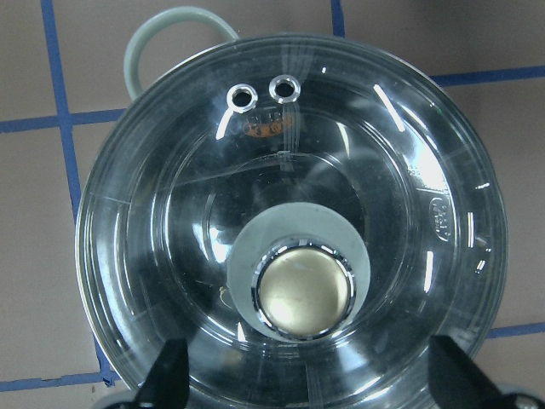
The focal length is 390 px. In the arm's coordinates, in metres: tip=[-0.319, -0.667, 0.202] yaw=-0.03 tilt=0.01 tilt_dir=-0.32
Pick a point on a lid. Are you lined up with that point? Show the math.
Lid: pixel (292, 209)
Going straight down, the gripper lands at: (303, 340)
Error right in the picture: about -0.003 m
Error up in the picture: about 0.053 m
Picture right, in the arm's axes = (cos(yaw), sin(yaw)) = (cos(-0.03), sin(-0.03)) = (1.000, -0.030)
Picture up, in the arm's axes = (-sin(yaw), cos(yaw)) = (0.030, 1.000)
Move = error right * picture right + error up * picture up = -0.003 * (1.000, -0.030) + 0.053 * (0.030, 1.000) = (-0.001, 0.053) m
Goal = tip + move = (-0.319, -0.667) + (-0.001, 0.053) = (-0.320, -0.614) m
Length of the move = sqrt((-0.001)^2 + 0.053^2) = 0.053 m
Lined up (within 0.02 m)? 0.053 >= 0.02, so no
